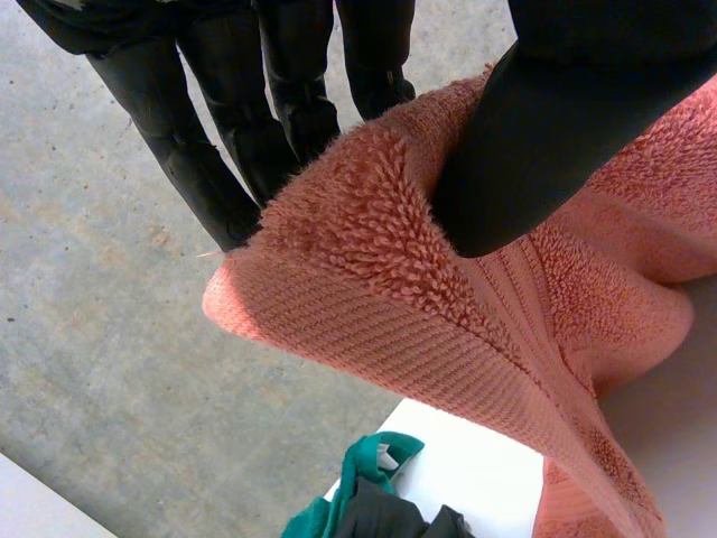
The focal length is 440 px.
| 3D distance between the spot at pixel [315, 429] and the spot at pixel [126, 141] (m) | 0.470 |
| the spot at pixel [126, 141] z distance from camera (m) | 0.575 |
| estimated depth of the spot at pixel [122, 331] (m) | 0.572 |
